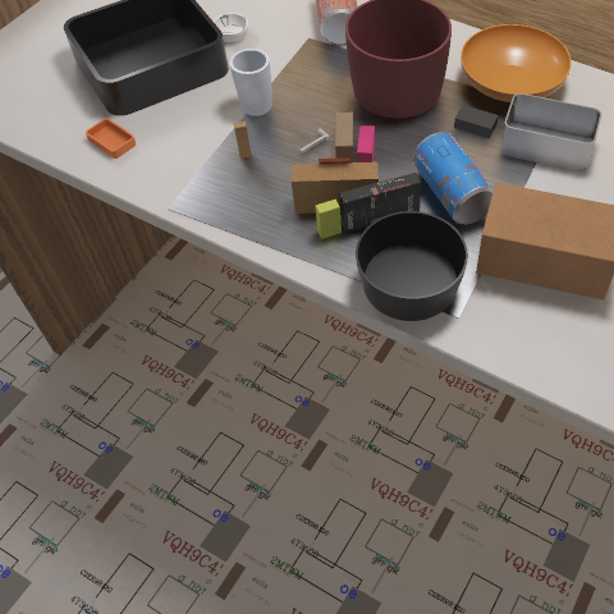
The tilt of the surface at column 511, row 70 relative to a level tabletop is 1 degree.
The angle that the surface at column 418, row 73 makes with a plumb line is 2 degrees.
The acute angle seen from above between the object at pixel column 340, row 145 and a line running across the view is 88 degrees.
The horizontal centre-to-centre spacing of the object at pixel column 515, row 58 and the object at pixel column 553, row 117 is 5.9 in.
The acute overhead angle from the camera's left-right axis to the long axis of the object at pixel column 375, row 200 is 17 degrees.
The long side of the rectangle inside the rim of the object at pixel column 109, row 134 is 2.4 in.
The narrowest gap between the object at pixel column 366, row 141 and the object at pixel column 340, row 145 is 0.3 in.
